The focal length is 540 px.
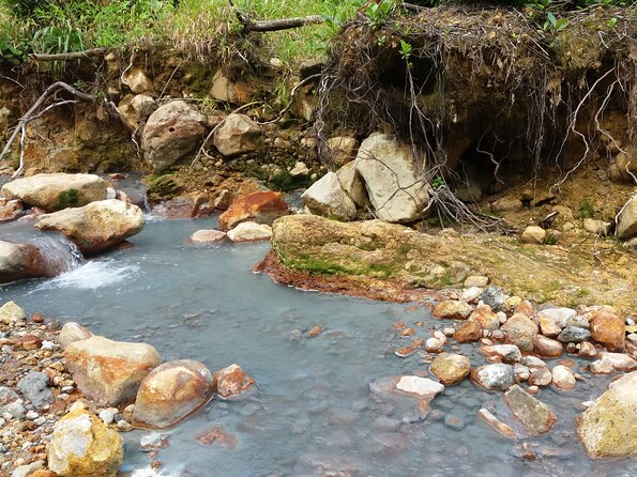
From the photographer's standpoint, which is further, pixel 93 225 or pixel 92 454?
pixel 93 225

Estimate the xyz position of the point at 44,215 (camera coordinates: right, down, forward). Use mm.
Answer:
(-2619, -220, 5144)

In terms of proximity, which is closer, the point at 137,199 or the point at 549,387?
the point at 549,387

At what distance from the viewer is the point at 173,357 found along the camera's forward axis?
9.91ft

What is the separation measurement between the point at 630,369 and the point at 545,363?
39 cm

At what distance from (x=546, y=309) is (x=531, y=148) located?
1.84 metres

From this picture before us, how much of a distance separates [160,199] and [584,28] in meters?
4.74

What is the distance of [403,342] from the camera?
3.04m

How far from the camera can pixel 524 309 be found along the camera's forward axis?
10.6 feet

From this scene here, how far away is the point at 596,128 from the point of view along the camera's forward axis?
409 centimetres

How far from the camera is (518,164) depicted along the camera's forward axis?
4.75 meters

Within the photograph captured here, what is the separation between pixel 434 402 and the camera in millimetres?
2504

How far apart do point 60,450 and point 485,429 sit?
5.69 feet

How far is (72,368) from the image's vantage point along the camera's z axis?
111 inches

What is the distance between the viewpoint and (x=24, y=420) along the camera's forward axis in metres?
2.46

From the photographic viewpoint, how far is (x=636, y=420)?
2.13 meters

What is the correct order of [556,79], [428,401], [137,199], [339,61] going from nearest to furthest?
[428,401], [556,79], [339,61], [137,199]

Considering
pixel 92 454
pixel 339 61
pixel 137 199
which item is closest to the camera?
pixel 92 454

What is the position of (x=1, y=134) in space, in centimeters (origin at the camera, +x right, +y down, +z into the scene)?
(-494, -163, 839)

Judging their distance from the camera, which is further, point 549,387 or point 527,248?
point 527,248

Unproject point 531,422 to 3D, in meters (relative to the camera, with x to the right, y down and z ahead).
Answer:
(0.91, 0.79, 2.29)

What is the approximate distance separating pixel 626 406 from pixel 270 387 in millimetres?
1599

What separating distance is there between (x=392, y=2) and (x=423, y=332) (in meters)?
2.89
